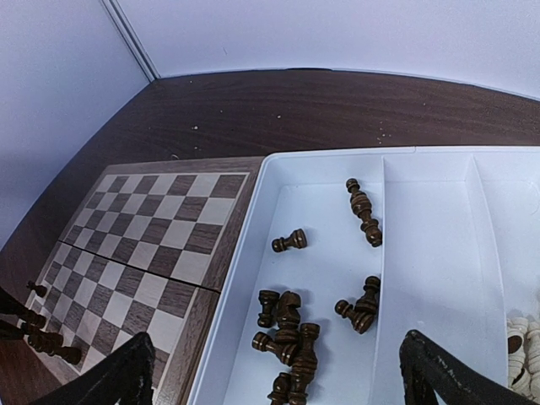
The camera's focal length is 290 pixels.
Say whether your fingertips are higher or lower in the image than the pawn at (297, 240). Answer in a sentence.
The fingertips are lower in the image.
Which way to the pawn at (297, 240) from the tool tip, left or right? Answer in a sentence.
To grasp the pawn at (297, 240), the jaws have to slide right.
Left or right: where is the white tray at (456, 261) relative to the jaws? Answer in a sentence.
Aligning the TCP with the white tray requires a shift to the right.
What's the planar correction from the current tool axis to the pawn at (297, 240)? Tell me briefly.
Go 1.6 centimetres to the right and 3.3 centimetres down.
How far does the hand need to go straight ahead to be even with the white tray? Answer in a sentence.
Ignoring sideways offset, the white tray is ahead of the fingertips along the tool axis by 8.5 centimetres.
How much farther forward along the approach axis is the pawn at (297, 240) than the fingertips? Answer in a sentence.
Along the tool axis, the pawn at (297, 240) sits beyond the tool tip by 13.1 centimetres.
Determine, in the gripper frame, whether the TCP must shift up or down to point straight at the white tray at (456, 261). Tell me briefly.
Go down.
